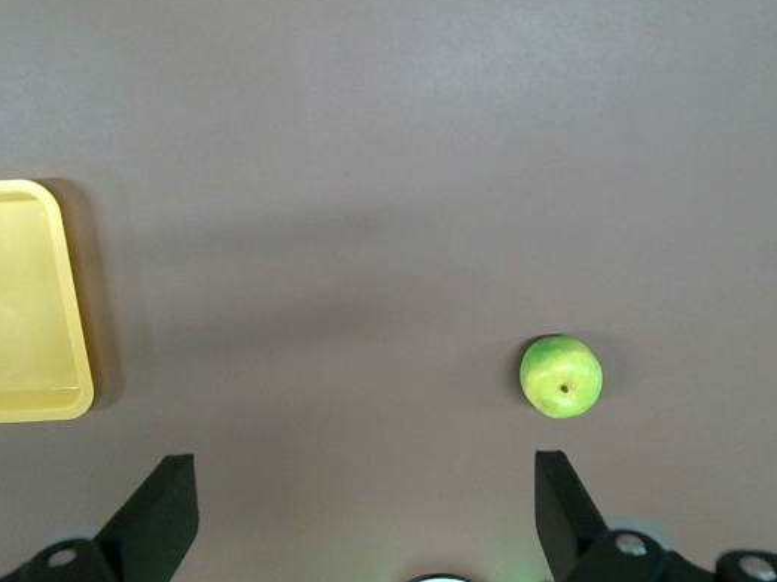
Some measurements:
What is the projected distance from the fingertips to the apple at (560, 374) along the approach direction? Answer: Around 0.394 meters to go.
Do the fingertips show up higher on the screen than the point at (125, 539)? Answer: Yes.
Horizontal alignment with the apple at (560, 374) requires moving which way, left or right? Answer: Right!
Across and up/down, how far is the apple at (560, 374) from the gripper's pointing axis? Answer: Move the gripper 0.169 meters to the right and 0.106 meters down.
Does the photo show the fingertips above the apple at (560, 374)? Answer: No.
